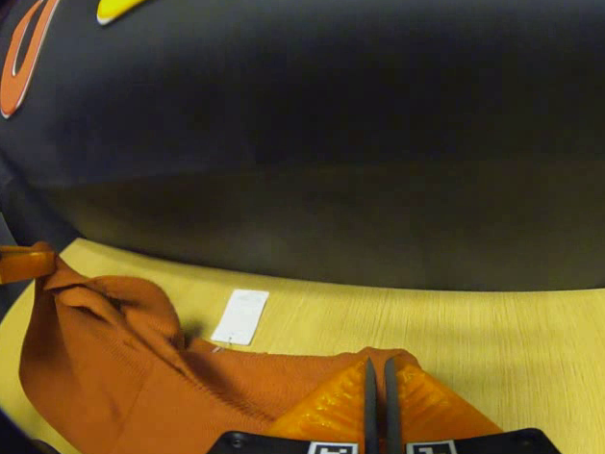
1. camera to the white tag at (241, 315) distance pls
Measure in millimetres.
318
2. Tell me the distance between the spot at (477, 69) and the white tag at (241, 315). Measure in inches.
12.6
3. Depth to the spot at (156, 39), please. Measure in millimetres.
159
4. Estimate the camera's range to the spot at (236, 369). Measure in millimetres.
241
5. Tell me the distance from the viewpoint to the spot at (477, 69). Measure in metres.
0.118
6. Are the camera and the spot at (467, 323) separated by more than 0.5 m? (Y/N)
N
